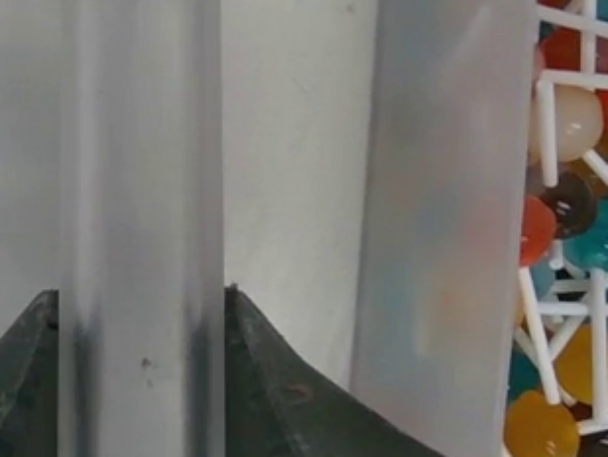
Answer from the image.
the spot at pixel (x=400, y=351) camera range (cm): 17.1
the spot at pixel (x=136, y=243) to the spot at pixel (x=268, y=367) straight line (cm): 2.9
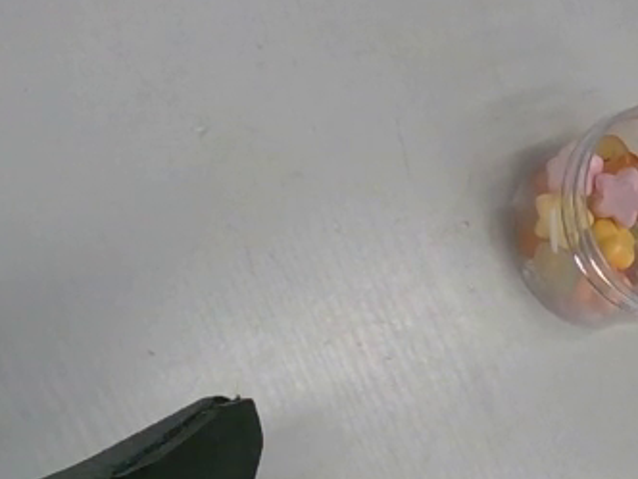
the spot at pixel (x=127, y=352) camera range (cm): 30.3
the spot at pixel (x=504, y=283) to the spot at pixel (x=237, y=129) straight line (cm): 11.9
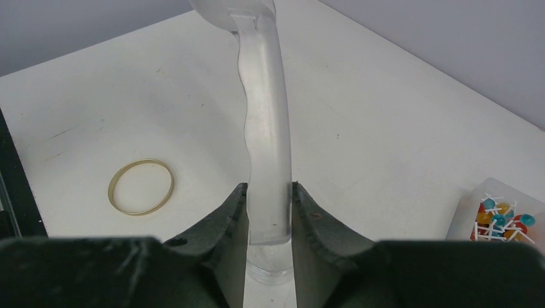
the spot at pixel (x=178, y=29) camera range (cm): 62.7
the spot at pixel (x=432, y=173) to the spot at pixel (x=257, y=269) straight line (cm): 29.3
